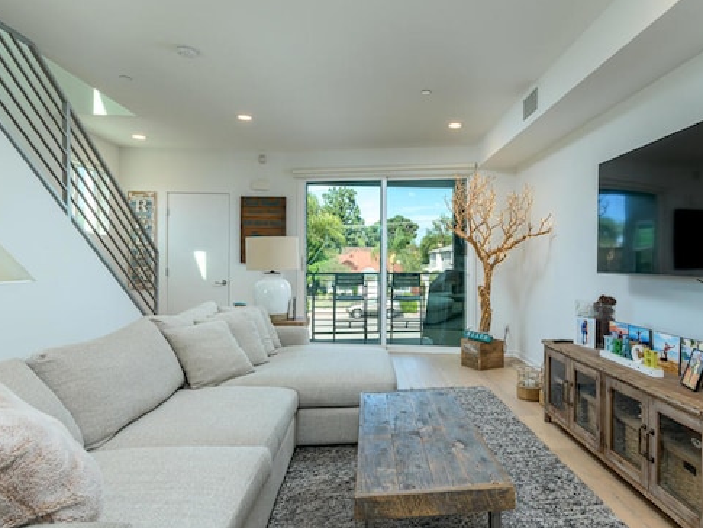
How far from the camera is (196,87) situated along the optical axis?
348 cm

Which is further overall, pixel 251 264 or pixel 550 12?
pixel 251 264

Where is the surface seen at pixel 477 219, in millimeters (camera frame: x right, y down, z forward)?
(1556, -541, 4989)

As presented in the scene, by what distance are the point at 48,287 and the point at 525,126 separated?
144 inches

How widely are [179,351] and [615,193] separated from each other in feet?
9.42

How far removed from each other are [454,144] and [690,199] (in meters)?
3.23

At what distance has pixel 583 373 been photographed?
2.40 meters

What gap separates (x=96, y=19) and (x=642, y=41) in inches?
120

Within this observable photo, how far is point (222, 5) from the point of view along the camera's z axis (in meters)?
2.35

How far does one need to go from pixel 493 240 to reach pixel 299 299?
2.54 meters

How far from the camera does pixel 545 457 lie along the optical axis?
7.63ft

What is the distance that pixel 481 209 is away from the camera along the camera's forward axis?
4.59m

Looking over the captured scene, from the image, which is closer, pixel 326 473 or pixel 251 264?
pixel 326 473

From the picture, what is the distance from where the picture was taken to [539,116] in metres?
3.15

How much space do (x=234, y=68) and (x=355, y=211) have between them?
8.37 feet

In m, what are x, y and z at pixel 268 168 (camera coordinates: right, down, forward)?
(-1.07, -1.24, 5.48)

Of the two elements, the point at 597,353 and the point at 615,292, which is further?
the point at 615,292

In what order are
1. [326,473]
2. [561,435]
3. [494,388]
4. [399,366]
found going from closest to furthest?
[326,473]
[561,435]
[494,388]
[399,366]

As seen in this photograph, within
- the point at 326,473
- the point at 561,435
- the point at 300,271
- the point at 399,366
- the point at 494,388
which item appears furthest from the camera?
the point at 300,271

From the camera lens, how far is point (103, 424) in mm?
1675

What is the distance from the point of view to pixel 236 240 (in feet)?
17.9

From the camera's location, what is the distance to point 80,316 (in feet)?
9.49

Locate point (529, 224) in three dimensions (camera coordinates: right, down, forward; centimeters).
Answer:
(198, -44, 448)
